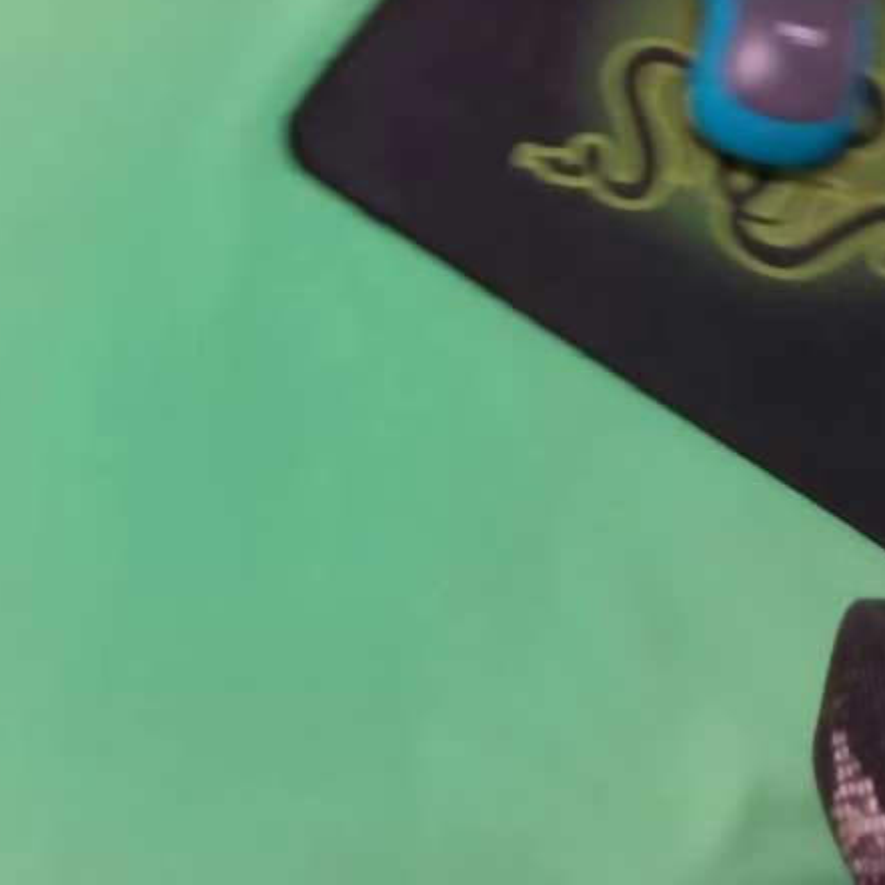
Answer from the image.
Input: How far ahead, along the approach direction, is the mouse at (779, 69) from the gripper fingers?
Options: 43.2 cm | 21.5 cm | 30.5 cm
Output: 30.5 cm
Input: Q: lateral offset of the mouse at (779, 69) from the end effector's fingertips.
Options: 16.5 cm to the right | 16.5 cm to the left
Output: 16.5 cm to the right
